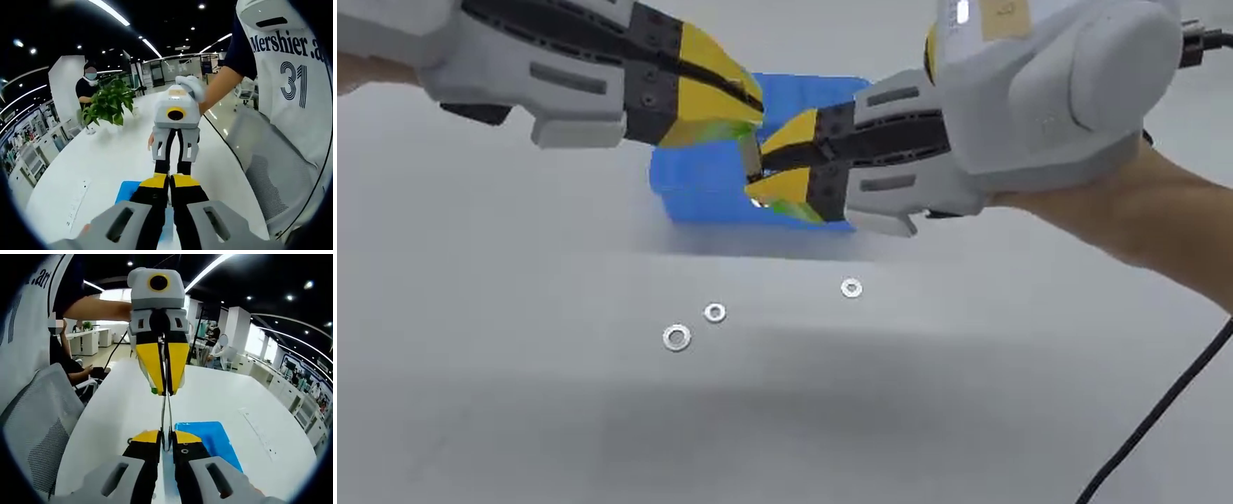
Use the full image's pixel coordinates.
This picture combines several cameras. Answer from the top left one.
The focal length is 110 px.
Quick check: how far is the surface at (149, 186) from the potted plant at (106, 104) (cm)?
Around 57.8 cm, point to point.
Between the blue container at (125, 191) and the surface at (229, 40), what's the distance (cm)?
Straight line: 606.2 cm.
Give the depth of the potted plant at (106, 104) relative to the camera. Report lengths in cm.
About 53.2 cm.
Say whether the blue container at (125, 191) is located less than 59 cm from the camera that shot this.
yes
How far from the camera would you say the surface at (165, 98) is (cm)?
It's roughly 15.3 cm from the lens.
Please tell me the depth of the surface at (149, 186) as seen from the camera. Report lengths in cm.
Roughly 8.2 cm.
Does the surface at (214, 214) fall at a range of less than 3 cm from the camera?
no
Give me the depth of the surface at (128, 35). Report lengths in cm.
Maybe 252.4 cm.
